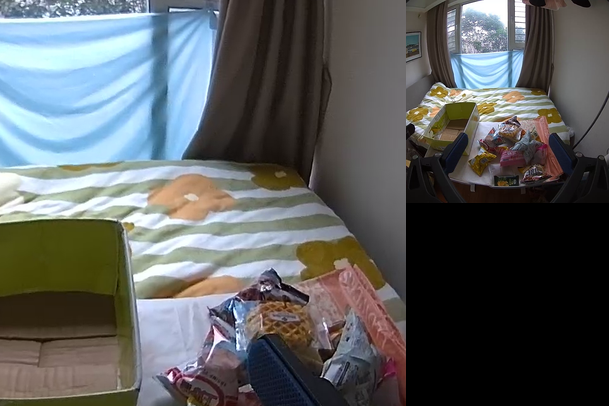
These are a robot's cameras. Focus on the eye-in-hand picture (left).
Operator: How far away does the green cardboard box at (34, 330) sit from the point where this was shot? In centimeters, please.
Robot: 51.5
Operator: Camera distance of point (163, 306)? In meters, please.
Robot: 0.597
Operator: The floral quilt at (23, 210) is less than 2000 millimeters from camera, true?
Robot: Yes
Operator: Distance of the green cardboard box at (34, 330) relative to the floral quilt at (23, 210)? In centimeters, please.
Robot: 74.1
